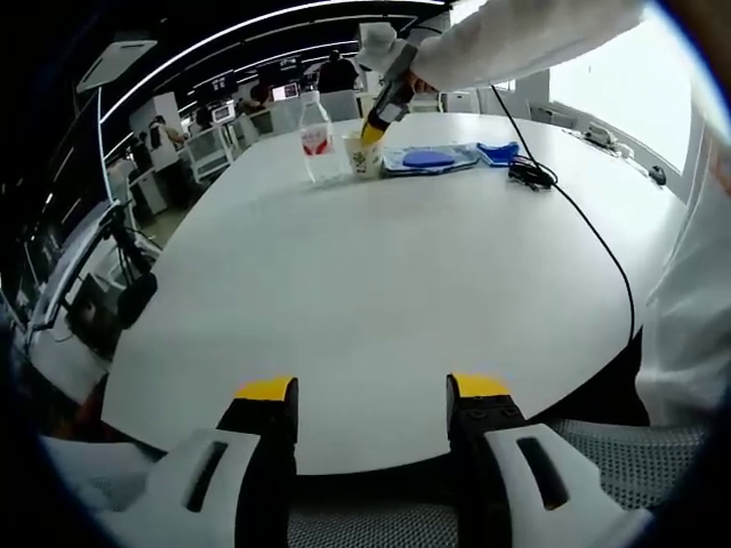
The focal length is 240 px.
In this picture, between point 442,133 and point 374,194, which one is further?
point 442,133

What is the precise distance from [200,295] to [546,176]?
616 mm

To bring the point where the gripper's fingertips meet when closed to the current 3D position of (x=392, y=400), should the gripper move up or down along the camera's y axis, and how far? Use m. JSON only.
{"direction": "down", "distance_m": 0.042}

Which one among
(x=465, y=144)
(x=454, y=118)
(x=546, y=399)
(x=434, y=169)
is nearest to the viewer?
(x=546, y=399)

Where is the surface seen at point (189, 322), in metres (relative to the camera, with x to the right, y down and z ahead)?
(-0.217, 0.060, 0.220)

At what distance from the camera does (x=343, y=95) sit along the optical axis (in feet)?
3.164

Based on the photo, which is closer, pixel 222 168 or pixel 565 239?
pixel 565 239

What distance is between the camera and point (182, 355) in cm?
18.8

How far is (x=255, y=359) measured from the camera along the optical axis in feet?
0.614

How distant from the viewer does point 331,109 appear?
0.984 meters

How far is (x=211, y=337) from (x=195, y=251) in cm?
20.1

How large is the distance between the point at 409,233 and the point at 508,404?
23.5cm

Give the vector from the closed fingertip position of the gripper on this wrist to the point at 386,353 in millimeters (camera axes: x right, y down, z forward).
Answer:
(14, 14, 59)

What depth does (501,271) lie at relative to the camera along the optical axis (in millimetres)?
229

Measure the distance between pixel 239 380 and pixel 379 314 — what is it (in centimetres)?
14.1

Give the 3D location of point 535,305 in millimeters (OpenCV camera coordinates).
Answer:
(158, 33, 194)

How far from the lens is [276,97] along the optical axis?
2519mm

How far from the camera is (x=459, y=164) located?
1.365 ft

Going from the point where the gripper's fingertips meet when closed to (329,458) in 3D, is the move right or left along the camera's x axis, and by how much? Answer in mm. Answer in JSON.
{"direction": "left", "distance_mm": 27}

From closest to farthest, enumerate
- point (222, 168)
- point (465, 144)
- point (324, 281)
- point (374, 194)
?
point (324, 281) < point (374, 194) < point (465, 144) < point (222, 168)

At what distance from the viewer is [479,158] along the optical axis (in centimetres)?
42.9

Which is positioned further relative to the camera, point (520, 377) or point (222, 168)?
point (222, 168)

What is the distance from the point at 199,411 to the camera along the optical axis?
0.146m

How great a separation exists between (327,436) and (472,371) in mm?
118

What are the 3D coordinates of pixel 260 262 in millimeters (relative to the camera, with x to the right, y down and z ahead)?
(-141, -12, 281)

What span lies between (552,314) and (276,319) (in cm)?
26.8

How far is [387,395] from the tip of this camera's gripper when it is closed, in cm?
5.4
